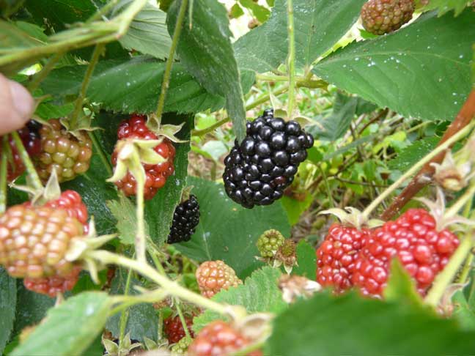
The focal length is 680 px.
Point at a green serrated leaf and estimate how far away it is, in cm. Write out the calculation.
Pixel: (137, 86)
Endpoints: (45, 80), (248, 89)
Span in pixels = √((248 - 45)² + (89 - 80)²) = 203 px
Physical span ≈ 6.3 cm
Depth = focal length × physical span / span in pixels = 680 × 6.3 / 203 = 21.1 cm
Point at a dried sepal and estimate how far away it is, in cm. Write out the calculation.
Pixel: (353, 217)
Endpoints: (321, 211), (382, 224)
Span in pixels = √((382 - 321)² + (224 - 211)²) = 62 px
Physical span ≈ 1.5 cm
Depth = focal length × physical span / span in pixels = 680 × 1.5 / 62 = 16.5 cm
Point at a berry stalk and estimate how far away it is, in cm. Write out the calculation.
Pixel: (157, 279)
Endpoints: (89, 251), (228, 313)
Span in pixels = √((228 - 89)² + (313 - 251)²) = 152 px
Physical span ≈ 3.0 cm
Depth = focal length × physical span / span in pixels = 680 × 3.0 / 152 = 13.4 cm
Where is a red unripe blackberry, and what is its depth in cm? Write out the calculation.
Pixel: (407, 249)
Endpoints: (352, 277), (449, 231)
Span in pixels = √((449 - 352)² + (277 - 231)²) = 107 px
Physical span ≈ 2.3 cm
Depth = focal length × physical span / span in pixels = 680 × 2.3 / 107 = 14.6 cm
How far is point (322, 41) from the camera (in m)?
0.24
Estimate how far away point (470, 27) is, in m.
0.21
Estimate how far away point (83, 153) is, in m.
0.19
